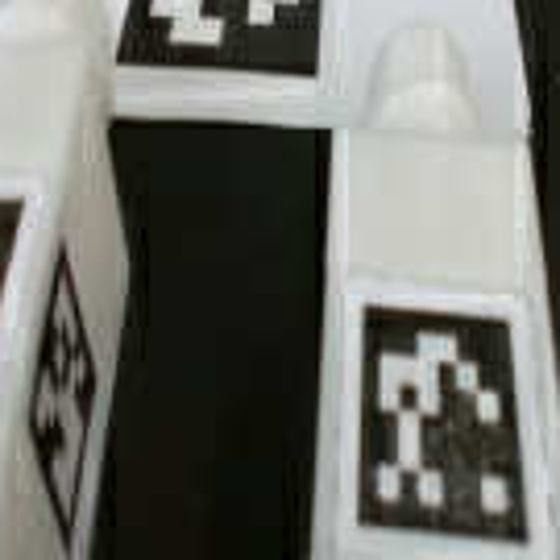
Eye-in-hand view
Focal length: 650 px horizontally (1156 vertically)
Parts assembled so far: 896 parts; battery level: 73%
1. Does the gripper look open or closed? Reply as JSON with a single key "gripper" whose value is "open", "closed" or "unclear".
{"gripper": "unclear"}
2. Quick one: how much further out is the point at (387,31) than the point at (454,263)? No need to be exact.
74 mm
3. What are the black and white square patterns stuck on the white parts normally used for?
Tracking position with a camera
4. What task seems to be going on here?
Unclear; possibly handling tagged white parts
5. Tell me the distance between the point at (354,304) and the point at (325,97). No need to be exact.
72 mm
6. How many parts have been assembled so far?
896 parts
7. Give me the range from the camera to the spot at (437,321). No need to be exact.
84 mm
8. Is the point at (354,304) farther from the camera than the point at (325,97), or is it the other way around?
the point at (325,97)
